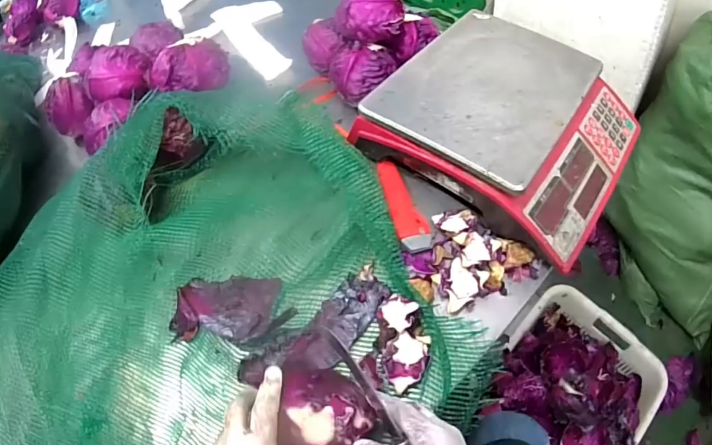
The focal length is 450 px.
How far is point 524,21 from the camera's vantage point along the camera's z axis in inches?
43.15

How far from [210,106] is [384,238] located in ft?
0.94

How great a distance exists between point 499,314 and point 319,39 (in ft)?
1.58

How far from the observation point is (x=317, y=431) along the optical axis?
31.7 centimetres

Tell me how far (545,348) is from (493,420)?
15.90 inches

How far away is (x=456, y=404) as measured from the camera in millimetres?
426

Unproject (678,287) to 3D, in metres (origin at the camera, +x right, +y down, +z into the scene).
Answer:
(1.034, 0.190, 1.151)

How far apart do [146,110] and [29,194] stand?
0.36 metres

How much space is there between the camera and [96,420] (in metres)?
0.38

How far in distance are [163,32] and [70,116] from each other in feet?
0.74

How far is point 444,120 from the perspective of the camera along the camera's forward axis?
497mm

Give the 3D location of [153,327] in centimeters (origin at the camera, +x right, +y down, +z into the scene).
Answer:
(-23.9, 12.5, 48.7)

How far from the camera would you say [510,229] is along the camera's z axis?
0.50 m

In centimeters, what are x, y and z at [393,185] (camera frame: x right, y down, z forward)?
(4.8, -4.7, 57.0)

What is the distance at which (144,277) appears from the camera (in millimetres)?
496

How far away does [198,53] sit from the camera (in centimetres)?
63.4

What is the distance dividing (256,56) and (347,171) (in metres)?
0.40

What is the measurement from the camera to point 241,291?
1.680 feet
